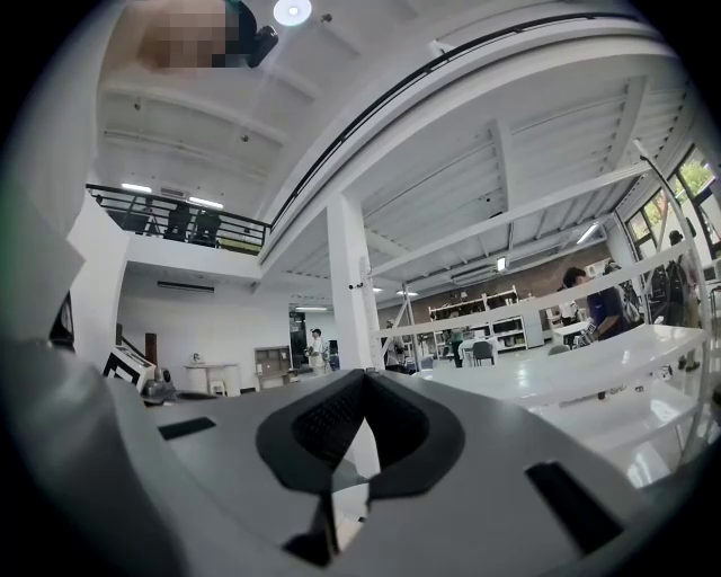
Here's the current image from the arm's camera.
Looking at this photo, what's the depth of pixel x=492, y=183? Report lengths in m. Just the number. -> 1.61
Which object, pixel x=373, y=340 or pixel x=460, y=204, has more distance to the camera? -> pixel x=460, y=204
Camera distance of pixel x=495, y=278? Report lengths in m. Just the number. -> 4.29
